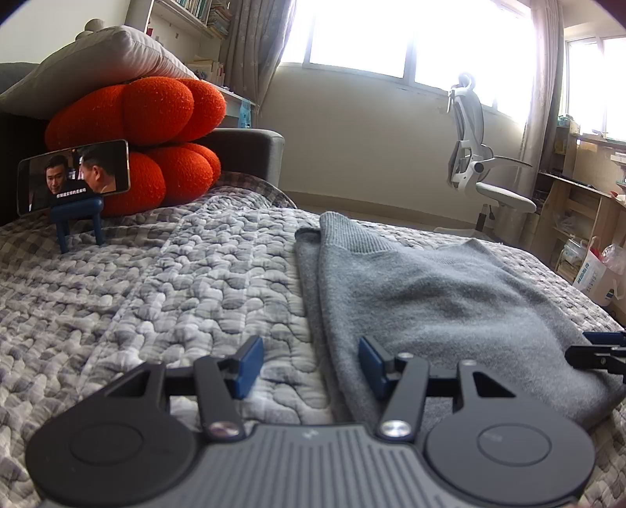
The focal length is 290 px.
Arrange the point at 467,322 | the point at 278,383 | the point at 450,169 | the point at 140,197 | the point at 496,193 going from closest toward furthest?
the point at 278,383
the point at 467,322
the point at 140,197
the point at 496,193
the point at 450,169

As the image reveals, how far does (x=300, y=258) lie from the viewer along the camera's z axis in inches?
9.94

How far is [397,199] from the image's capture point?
6.961 ft

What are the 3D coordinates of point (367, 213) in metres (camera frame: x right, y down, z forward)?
(0.441, -0.472, 2.170)

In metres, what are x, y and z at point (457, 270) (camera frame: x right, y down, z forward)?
(0.134, -0.004, 0.241)

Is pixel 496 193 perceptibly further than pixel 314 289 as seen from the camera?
Yes

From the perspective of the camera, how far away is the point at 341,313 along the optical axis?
0.18 metres

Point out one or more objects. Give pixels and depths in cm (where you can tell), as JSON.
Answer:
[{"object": "blue stand", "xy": [77, 210], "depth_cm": 25.2}, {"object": "grey knit sweater", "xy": [438, 297], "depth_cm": 19.3}, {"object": "desk", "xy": [579, 203]}]

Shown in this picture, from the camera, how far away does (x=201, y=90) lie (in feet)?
1.30

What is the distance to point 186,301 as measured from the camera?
19.4 cm

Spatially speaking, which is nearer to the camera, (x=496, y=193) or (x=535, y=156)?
(x=496, y=193)

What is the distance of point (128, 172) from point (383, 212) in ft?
6.75

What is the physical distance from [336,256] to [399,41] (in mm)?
2319

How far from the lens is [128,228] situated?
30.4 cm

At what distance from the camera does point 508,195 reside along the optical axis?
1.28 meters

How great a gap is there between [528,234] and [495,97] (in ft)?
3.79

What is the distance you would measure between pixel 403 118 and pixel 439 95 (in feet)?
1.23

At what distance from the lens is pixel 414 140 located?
1916mm
